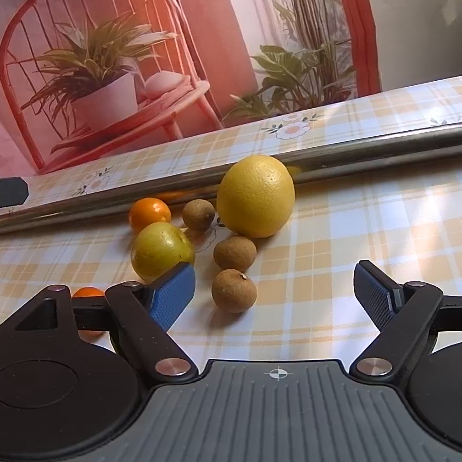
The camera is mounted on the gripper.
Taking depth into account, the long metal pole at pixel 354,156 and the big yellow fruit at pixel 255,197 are 9 cm apart.
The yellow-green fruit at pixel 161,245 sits 22 cm from the camera.
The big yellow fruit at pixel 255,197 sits 23 cm from the camera.
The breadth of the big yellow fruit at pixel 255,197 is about 5 cm.
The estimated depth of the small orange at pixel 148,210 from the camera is 28 cm.
